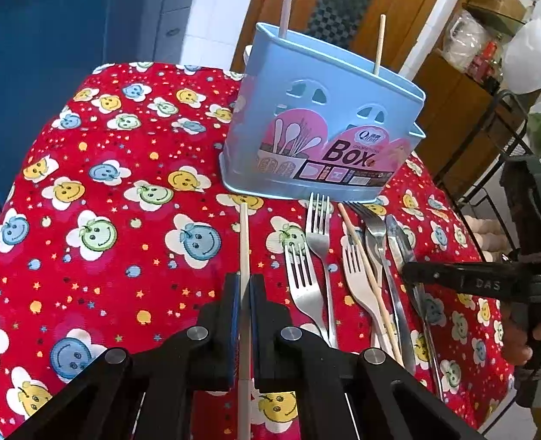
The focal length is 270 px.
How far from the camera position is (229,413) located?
0.123 m

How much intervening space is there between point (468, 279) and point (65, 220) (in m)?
0.305

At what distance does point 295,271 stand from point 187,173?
13.2cm

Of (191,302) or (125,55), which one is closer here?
(191,302)

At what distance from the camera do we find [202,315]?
3.61 inches

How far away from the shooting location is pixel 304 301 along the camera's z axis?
18.8 centimetres

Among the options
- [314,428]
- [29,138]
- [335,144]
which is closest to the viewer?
[314,428]

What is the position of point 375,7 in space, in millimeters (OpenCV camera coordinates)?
(568, -1056, 948)

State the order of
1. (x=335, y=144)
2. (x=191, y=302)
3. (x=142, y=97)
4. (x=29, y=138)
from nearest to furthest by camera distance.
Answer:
1. (x=191, y=302)
2. (x=335, y=144)
3. (x=142, y=97)
4. (x=29, y=138)

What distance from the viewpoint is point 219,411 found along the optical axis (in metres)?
0.122

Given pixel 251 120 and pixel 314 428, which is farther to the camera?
pixel 251 120

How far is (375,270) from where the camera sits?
0.225 meters

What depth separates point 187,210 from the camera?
194mm

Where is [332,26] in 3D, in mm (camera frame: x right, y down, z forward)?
(341, -977, 1066)

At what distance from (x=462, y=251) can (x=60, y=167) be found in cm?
48.9

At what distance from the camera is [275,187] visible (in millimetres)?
244

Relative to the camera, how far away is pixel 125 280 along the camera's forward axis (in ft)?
0.485

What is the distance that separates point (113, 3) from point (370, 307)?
0.847 meters

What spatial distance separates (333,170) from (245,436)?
0.219m

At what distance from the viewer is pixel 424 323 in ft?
0.687

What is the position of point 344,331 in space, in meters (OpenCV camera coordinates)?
(0.057, 0.083, 0.182)

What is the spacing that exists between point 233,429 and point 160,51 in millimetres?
1258

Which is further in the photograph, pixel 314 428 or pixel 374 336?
pixel 374 336
